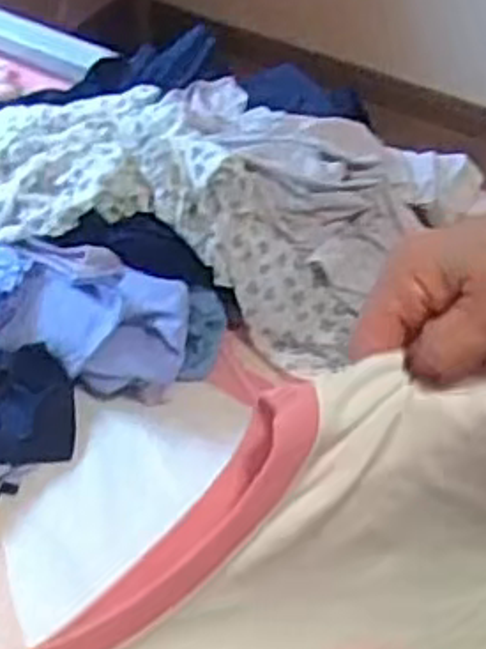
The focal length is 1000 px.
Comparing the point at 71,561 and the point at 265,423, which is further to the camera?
the point at 71,561

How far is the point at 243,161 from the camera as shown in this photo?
1.196m

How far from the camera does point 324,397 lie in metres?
0.432

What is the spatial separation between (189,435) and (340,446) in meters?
0.729

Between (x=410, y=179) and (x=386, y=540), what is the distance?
89.9 cm

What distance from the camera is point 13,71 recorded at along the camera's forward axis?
1662mm

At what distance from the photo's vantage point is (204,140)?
3.977 feet

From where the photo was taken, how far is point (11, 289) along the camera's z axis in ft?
3.886

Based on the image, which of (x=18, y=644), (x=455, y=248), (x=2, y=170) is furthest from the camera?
(x=2, y=170)

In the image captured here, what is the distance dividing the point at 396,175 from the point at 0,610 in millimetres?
723

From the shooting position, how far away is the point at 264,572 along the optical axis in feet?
1.469

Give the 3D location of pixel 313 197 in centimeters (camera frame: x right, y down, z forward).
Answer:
(8.2, -15.3, 121.5)

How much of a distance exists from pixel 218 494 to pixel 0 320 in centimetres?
80.6

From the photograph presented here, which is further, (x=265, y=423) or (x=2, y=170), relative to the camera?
(x=2, y=170)

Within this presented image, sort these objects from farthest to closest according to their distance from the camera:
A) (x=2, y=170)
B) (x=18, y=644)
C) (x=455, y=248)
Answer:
(x=2, y=170)
(x=18, y=644)
(x=455, y=248)

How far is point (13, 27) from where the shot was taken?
5.495 feet

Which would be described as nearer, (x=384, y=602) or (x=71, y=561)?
(x=384, y=602)

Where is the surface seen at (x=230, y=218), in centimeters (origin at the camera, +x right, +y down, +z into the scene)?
(-1.6, -12.6, 118.7)

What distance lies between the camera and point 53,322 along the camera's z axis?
1172mm

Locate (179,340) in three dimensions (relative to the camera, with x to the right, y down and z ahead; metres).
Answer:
(-0.074, 0.018, 1.142)

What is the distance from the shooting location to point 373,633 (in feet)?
1.602

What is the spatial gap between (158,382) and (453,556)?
0.661 meters

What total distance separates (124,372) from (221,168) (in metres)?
0.269
